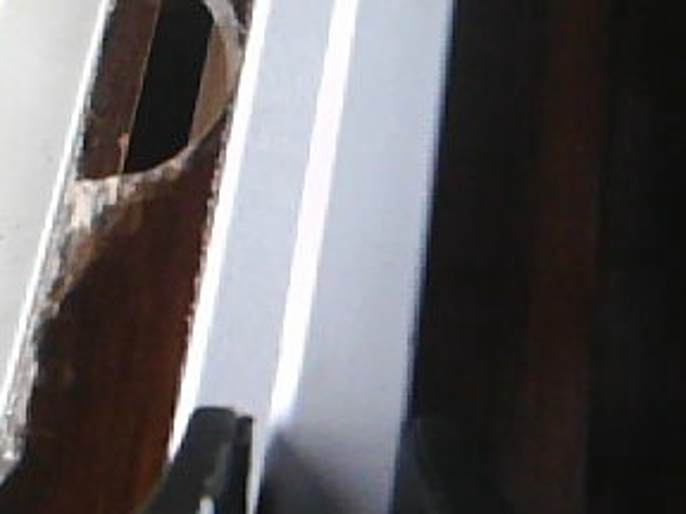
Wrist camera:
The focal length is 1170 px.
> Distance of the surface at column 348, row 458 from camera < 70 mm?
No.
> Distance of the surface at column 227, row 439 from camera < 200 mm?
Yes.
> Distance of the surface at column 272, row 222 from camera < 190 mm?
Yes.
